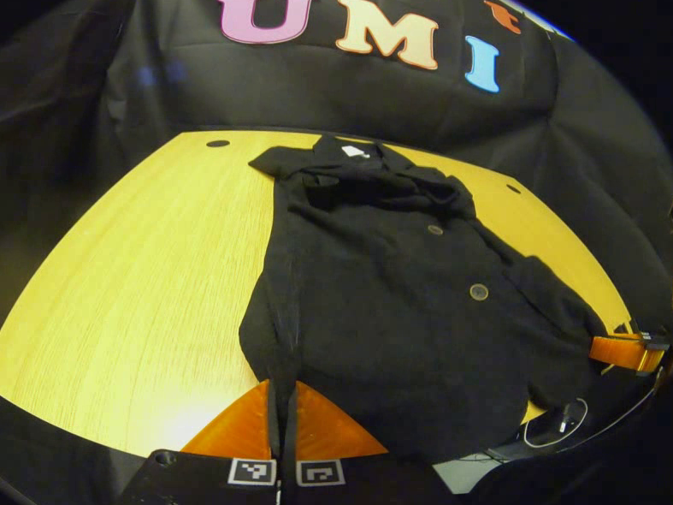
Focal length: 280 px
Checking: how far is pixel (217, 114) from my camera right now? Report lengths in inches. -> 27.4 in
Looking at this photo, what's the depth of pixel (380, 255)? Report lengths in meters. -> 0.261 m
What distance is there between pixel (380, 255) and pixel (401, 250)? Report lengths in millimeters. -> 28 mm
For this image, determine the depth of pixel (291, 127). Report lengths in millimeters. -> 770 mm
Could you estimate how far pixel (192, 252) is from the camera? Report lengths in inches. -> 9.4 in
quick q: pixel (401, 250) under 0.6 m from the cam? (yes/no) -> yes
